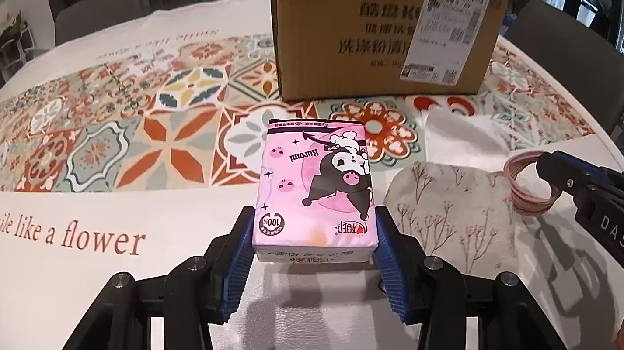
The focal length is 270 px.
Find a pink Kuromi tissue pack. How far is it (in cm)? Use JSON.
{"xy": [315, 211], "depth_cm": 10.8}
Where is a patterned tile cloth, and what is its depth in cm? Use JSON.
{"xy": [167, 118], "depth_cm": 23.9}
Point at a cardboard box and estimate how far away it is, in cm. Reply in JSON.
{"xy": [347, 0], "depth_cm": 18.7}
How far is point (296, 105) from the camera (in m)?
0.25
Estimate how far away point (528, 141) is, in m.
0.22
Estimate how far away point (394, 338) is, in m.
0.11
